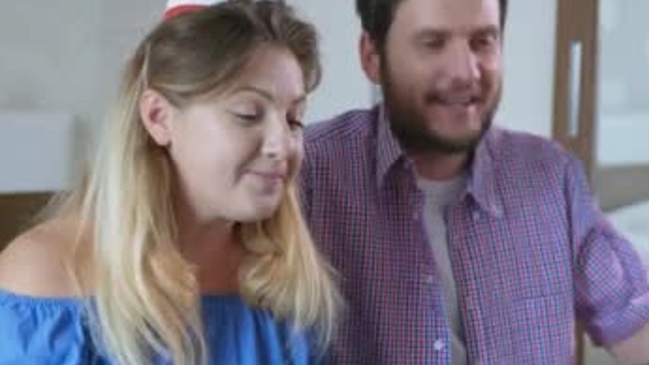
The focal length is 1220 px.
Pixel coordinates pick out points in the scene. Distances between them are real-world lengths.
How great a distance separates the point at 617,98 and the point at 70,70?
3.92 feet

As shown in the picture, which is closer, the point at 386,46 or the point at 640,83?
the point at 386,46

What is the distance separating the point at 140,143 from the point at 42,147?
3.12ft

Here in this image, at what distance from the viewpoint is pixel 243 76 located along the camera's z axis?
138 cm

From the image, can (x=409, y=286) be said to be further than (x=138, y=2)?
No

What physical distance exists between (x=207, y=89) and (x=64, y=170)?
3.51 feet

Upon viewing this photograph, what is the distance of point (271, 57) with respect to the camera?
141cm

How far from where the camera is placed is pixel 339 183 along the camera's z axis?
1776 mm

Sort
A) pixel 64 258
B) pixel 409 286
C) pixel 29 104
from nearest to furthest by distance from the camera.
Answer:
pixel 64 258 → pixel 409 286 → pixel 29 104

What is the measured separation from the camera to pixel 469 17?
179 cm

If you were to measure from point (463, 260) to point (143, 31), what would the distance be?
0.98 meters

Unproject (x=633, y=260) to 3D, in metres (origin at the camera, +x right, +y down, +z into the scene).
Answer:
(0.48, 0.12, 1.87)

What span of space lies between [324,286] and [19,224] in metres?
0.96

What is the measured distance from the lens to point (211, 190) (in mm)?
1400

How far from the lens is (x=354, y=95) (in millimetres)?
2809

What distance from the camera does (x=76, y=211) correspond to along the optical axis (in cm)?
146

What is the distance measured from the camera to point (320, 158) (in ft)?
5.89

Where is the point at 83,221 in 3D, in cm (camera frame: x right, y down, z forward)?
(-28, 4, 142)

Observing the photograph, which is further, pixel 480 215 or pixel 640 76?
pixel 640 76

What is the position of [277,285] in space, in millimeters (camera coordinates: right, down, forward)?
(-56, 123, 1461)

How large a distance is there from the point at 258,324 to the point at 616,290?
659 millimetres

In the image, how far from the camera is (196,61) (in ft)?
4.53

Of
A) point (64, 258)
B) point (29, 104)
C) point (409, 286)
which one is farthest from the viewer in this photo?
point (29, 104)
